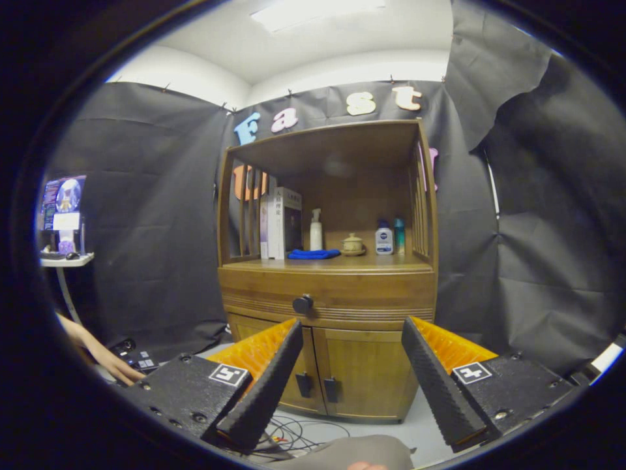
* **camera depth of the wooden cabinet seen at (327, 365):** 43 cm
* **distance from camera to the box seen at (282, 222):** 69 cm
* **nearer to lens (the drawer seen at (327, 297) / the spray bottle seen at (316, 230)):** the drawer
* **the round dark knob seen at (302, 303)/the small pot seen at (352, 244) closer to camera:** the round dark knob
